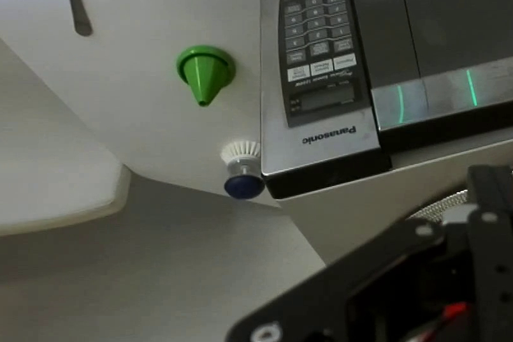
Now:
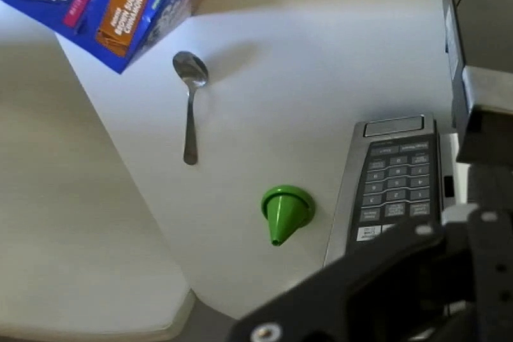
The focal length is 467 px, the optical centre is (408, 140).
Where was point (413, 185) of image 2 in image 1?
[333, 23]
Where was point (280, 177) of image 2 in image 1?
[189, 37]
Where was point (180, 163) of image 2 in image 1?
[73, 34]
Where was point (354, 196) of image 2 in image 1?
[276, 42]
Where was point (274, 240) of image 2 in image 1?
[200, 101]
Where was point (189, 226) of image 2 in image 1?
[104, 102]
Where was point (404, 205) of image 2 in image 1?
[327, 43]
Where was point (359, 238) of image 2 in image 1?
[290, 79]
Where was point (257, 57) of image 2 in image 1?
out of view
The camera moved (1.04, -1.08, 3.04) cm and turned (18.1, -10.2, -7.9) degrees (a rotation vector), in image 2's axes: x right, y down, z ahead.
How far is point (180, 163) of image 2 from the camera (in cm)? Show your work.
Same point in image 1: (73, 34)
Lens distortion: small
Corrected for the turn = (73, 34) rotated by (-18.1, 10.2, 7.9) degrees = (199, 152)
Shift in x = 199 - 180 = 19 px
Pixels from centre = 199 - 408 = -209 px
Depth = (focal length × move right - pixels from centre × move ahead) / shift = (467 × 1.04 - (-209) × 3.04) / 19 = (485.68 - (-635.36)) / 19 = 1121.04 / 19 = 59.0 cm
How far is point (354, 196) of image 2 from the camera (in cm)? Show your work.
Same point in image 1: (276, 42)
Lens distortion: small
Corrected for the turn = (276, 42) rotated by (-18.1, 10.2, 7.9) degrees = (368, 181)
Shift in y = 181 - 196 = -15 px
Pixels from centre = 181 - 140 = 41 px
Depth = (focal length × move down - pixels from centre × move ahead) / shift = (467 × (-1.08) - 41 × 3.04) / (-15) = (-504.36 - 124.64) / (-15) = -629 / (-15) = 41.9 cm
